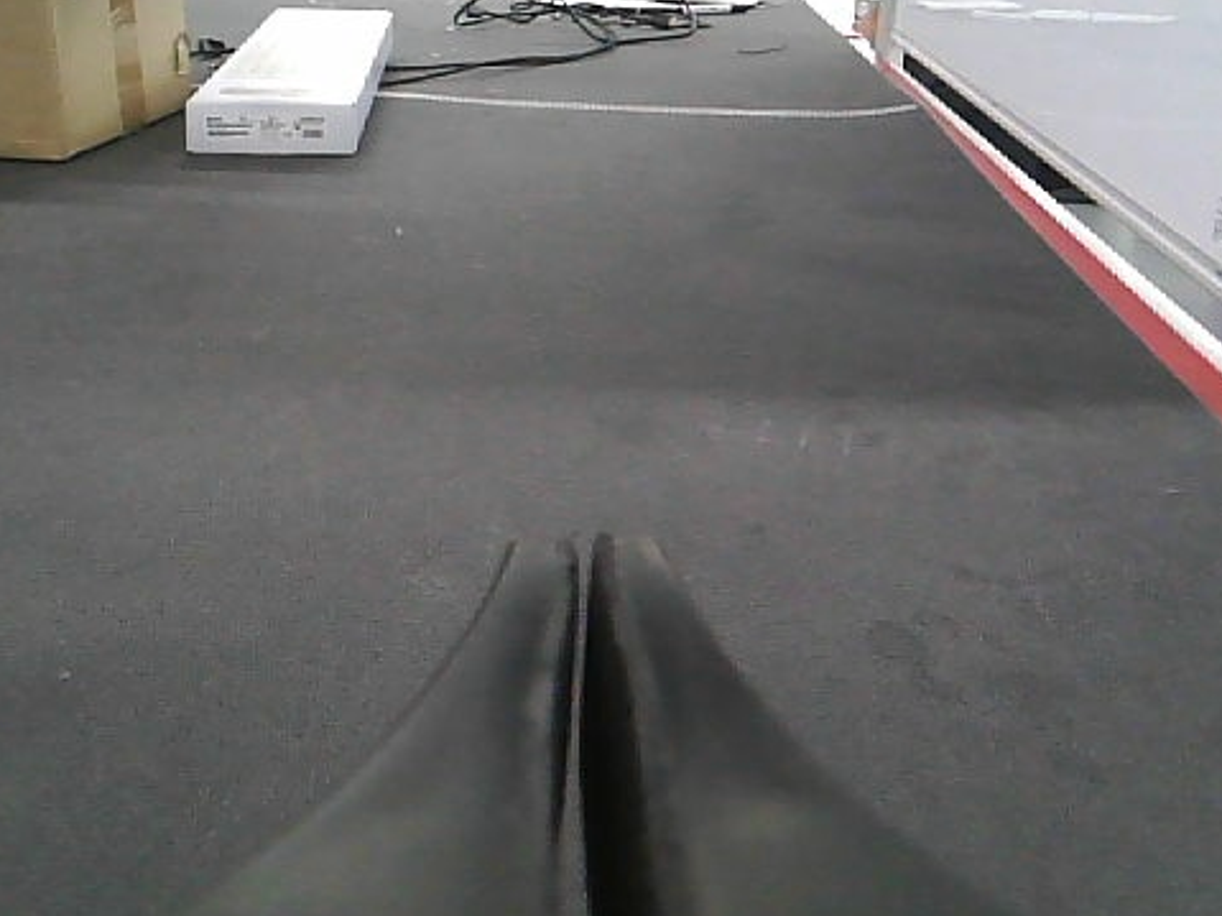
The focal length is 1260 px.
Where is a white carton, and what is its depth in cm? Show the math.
Position in the image: (294, 93)
Opposite edges: (210, 81), (378, 81)
Span in pixels = 378 - 210 = 168 px
Real span ≈ 14.7 cm
Depth = focal length * real span / span in pixels = 1260 * 14.7 / 168 = 110.2 cm
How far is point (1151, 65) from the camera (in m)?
0.830
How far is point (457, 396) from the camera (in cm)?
60.7
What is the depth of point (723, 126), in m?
1.210
